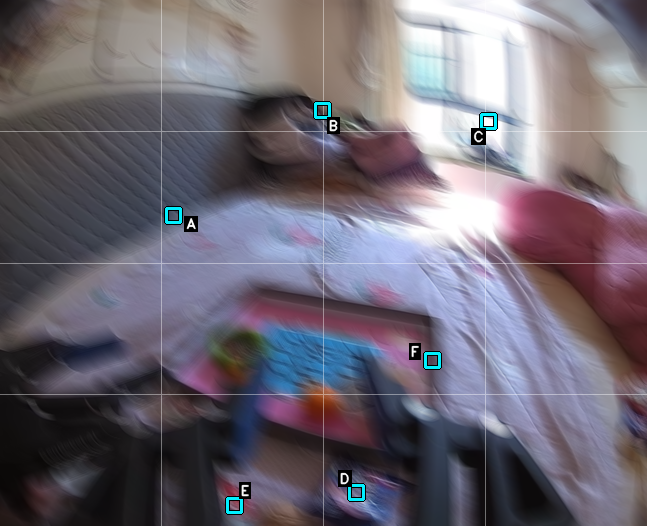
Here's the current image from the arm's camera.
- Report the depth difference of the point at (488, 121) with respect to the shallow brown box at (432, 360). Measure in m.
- 2.274 meters
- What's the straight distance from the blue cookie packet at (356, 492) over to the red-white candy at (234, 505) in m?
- 0.097 meters
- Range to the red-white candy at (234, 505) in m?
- 0.124 meters
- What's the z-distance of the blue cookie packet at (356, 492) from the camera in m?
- 0.151 meters
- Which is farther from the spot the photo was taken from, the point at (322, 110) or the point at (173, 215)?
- the point at (322, 110)
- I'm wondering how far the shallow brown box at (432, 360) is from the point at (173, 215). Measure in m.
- 0.980 meters
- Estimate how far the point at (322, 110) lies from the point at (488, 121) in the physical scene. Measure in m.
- 2.117 meters
